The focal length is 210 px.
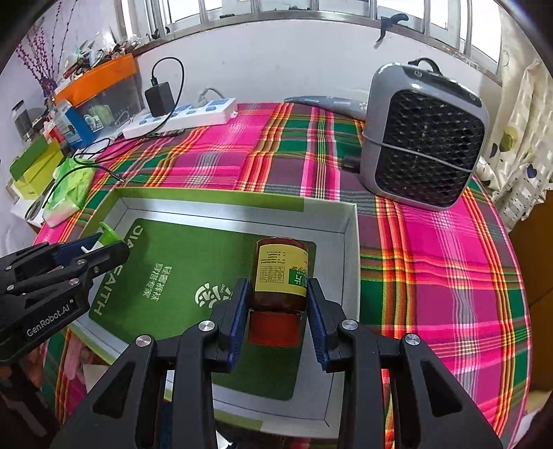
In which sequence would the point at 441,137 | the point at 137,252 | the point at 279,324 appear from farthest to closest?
the point at 137,252, the point at 441,137, the point at 279,324

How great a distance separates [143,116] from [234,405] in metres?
0.522

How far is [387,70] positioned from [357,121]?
0.215 metres

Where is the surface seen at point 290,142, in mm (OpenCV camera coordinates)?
(20, -119, 265)

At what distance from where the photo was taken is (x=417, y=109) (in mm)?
111

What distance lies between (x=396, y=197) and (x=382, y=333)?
0.123m

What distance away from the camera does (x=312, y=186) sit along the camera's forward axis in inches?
8.15

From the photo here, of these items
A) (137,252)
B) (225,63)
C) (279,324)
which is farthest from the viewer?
(225,63)

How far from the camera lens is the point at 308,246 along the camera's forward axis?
16.2cm

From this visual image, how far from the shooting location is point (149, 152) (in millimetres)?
288

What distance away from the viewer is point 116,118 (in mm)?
416

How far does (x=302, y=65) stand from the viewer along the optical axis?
0.391m

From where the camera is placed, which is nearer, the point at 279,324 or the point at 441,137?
the point at 279,324

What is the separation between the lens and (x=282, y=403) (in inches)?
3.81

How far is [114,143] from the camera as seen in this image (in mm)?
350

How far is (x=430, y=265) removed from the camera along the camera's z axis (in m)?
0.144

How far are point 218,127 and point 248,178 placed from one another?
0.161 meters

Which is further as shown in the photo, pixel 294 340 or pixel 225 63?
pixel 225 63

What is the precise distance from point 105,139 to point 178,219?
0.489 metres

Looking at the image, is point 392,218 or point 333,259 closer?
point 333,259

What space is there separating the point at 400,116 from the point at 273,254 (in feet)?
0.450

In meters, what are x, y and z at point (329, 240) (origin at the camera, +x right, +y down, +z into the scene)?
(0.043, 0.007, 0.164)

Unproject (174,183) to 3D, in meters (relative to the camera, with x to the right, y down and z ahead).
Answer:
(-0.118, -0.056, 0.227)
